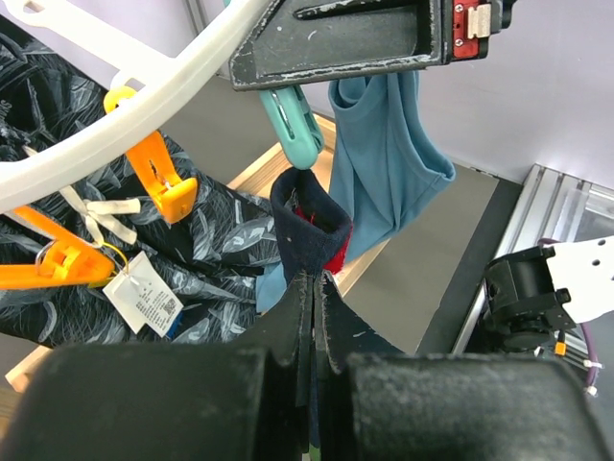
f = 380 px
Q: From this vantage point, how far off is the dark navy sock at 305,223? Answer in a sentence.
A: The depth is 14.5cm.
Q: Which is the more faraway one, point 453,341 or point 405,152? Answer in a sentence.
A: Point 453,341 is farther.
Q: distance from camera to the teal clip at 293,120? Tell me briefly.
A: 15.4cm from the camera.
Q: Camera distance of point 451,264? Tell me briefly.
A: Maybe 53.9cm.
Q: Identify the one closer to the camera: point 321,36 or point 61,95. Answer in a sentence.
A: Point 321,36 is closer.
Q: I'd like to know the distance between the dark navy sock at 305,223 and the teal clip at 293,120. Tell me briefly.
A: Roughly 4.4cm.
